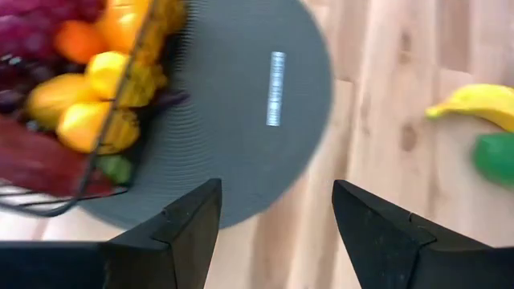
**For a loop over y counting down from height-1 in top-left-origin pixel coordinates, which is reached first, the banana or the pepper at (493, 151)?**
the pepper

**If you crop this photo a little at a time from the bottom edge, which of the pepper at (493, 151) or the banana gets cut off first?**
the pepper

